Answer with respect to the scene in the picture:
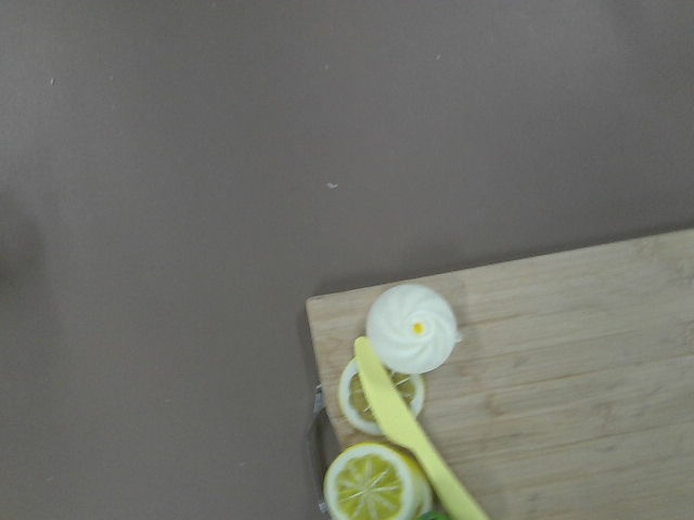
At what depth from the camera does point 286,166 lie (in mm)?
379

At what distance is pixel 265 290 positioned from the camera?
369 millimetres

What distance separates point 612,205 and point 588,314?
87 mm

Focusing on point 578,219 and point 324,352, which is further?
point 578,219

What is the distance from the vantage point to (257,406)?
0.36 meters

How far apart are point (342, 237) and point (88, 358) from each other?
0.20m

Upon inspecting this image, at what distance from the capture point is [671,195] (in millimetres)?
374

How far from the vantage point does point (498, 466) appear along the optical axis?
1.117 feet

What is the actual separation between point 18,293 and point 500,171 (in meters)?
0.37

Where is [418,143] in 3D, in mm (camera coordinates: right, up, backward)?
(53, 90, -380)

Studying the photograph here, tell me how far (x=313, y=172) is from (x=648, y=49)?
27.5cm

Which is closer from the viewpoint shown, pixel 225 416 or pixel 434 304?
pixel 434 304

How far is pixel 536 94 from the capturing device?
38.4cm

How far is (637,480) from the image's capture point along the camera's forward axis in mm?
338

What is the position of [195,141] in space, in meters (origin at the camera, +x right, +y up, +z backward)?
(-0.115, 0.092, -0.382)

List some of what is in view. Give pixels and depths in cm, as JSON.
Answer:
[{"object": "white bun", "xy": [412, 328], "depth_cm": 31.1}]

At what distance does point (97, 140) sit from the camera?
15.06 inches

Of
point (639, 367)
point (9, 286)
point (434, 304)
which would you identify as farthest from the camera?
point (9, 286)
